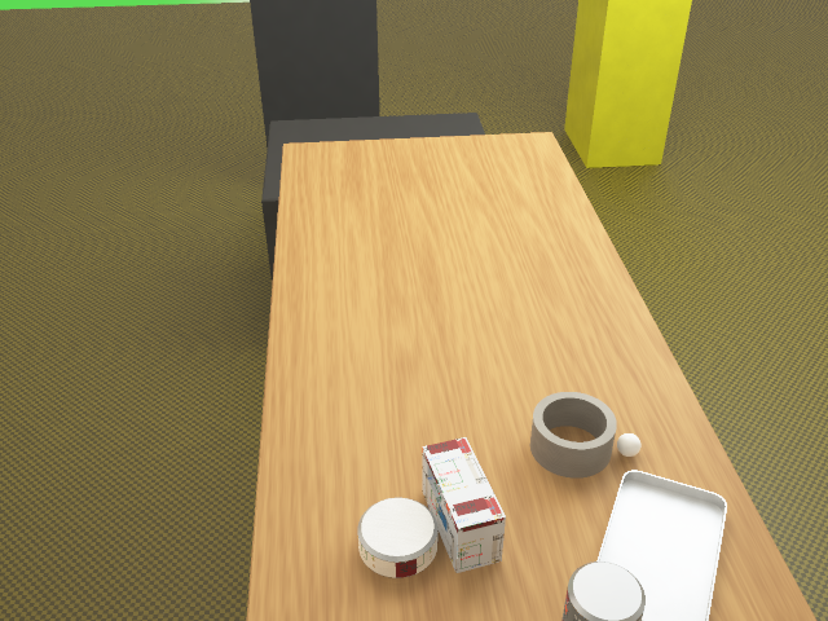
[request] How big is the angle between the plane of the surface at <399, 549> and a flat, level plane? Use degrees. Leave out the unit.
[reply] 1
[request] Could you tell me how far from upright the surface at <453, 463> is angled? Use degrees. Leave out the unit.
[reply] 90
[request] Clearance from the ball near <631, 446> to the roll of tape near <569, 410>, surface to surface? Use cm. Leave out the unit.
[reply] 0.5
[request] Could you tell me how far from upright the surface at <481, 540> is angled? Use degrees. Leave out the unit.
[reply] 0
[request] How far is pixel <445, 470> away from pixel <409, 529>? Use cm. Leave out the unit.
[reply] 7.3
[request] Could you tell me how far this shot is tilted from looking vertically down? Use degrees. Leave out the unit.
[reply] 54
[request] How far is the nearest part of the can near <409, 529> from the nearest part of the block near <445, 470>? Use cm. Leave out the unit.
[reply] 0.6
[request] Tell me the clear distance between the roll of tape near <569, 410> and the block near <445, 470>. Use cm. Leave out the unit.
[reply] 9.4
